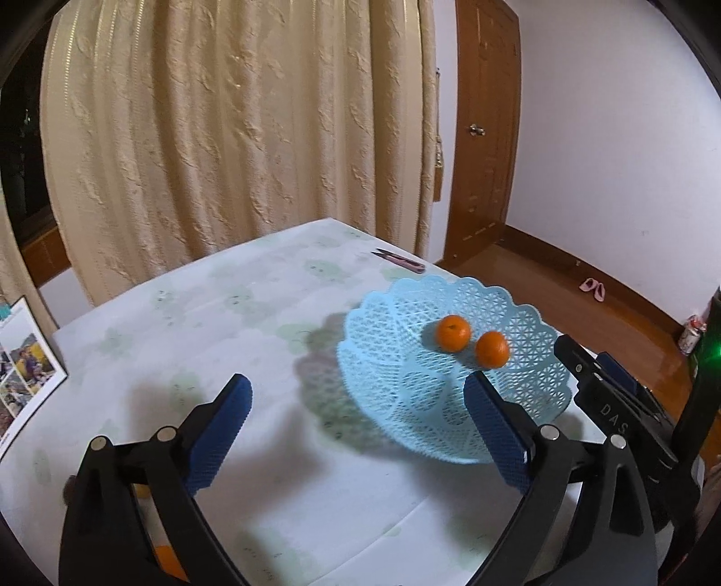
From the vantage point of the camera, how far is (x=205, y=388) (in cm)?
24.6

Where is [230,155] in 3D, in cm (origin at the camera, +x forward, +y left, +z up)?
(56.3, 31.2, 34.5)

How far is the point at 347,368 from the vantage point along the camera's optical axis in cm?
20.9

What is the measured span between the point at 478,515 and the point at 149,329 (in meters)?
0.437

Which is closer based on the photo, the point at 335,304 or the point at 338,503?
the point at 338,503

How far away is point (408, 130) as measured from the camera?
78.5 centimetres

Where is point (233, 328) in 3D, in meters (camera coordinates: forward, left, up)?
(0.319, 0.155, -0.039)

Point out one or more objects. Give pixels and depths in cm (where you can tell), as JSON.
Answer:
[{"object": "can", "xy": [692, 333]}, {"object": "light blue lattice basket", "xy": [397, 374], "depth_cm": 26.2}]

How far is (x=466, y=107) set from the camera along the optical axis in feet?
3.750

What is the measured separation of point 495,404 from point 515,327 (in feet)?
0.723

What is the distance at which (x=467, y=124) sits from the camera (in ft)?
3.973

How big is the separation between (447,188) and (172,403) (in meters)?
1.476

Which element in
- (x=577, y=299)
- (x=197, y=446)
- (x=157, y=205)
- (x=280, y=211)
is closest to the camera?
(x=197, y=446)

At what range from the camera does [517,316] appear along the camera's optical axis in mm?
266

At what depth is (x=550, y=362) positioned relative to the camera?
0.701 ft

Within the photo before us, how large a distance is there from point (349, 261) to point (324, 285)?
7.4 centimetres

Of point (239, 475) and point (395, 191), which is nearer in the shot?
point (239, 475)

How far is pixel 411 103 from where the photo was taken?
740 millimetres
